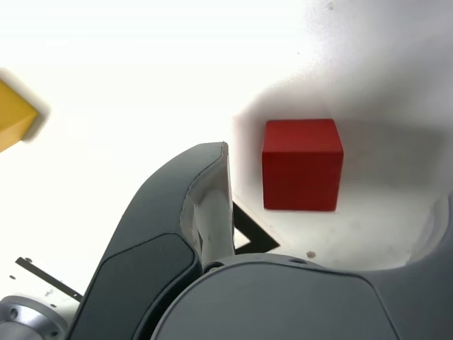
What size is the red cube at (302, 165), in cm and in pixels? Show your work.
Real span: about 5.4 cm
Edges: (302, 120), (302, 210)
Apparent span = 210 - 120 = 90 px
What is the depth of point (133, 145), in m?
0.205
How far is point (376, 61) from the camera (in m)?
0.145
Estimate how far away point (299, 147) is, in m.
0.142
